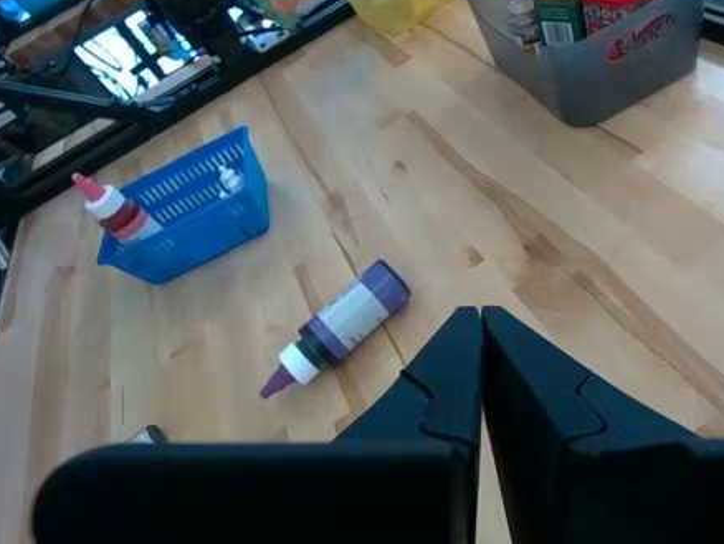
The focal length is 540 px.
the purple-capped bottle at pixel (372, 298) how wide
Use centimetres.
about 3.4 cm
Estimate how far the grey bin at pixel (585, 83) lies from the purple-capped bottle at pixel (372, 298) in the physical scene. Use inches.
about 8.9 in
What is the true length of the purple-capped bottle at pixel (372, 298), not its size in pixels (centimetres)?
about 12.0 cm
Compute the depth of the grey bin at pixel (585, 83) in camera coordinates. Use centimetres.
about 40.3 cm
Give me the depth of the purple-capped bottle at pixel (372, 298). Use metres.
about 0.361 m
